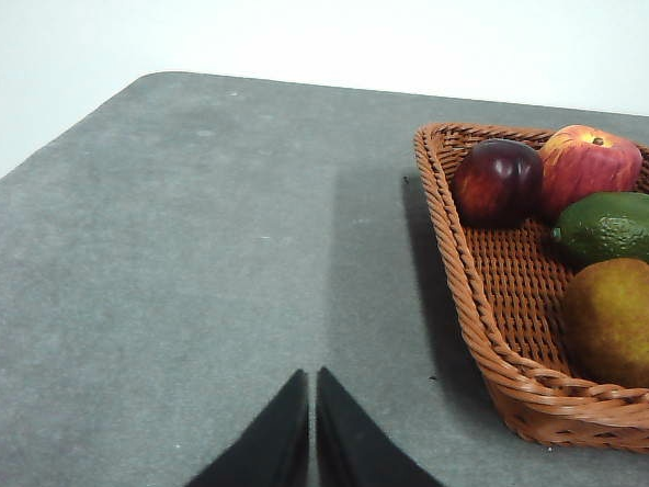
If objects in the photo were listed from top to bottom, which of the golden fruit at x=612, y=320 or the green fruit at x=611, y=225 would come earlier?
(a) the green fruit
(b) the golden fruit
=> (a) the green fruit
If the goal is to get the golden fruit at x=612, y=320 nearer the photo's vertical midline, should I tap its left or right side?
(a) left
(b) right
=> (b) right
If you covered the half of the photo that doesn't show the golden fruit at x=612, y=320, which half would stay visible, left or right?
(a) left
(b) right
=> (b) right
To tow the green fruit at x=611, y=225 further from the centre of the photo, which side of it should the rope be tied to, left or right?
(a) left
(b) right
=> (b) right
